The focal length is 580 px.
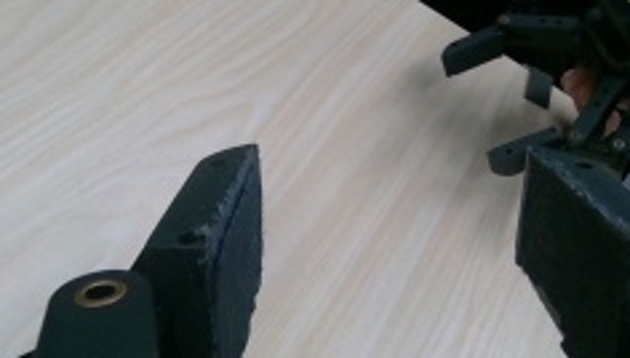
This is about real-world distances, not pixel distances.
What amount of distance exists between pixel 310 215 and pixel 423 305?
7.5 centimetres

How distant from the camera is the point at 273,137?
1.113ft

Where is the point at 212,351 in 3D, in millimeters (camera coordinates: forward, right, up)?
(75, -13, -22)

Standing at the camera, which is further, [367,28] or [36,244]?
[367,28]

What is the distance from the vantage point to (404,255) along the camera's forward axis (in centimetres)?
31.7

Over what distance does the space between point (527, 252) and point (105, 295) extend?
66 millimetres

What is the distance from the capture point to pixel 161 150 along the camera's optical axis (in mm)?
309

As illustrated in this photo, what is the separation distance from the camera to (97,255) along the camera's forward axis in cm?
26.3

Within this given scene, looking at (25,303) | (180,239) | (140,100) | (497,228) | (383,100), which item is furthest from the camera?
(383,100)

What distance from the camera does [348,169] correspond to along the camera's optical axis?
13.51 inches

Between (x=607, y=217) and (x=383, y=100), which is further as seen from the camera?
(x=383, y=100)

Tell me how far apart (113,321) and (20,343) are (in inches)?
7.73

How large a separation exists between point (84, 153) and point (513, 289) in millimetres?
241

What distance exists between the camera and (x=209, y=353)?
7.6cm

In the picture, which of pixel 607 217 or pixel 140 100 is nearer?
pixel 607 217

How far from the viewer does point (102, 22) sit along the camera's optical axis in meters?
0.351

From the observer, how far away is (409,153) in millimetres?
367

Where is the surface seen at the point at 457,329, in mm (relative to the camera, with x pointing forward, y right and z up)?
(298, 74, -77)

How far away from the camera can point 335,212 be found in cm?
32.0

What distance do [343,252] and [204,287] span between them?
0.771ft

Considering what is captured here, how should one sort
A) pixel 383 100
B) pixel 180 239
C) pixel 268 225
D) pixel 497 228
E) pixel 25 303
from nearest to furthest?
pixel 180 239
pixel 25 303
pixel 268 225
pixel 497 228
pixel 383 100

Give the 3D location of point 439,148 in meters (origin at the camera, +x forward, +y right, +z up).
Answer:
(0.379, 0.082, 0.020)

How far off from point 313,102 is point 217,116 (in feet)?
0.214
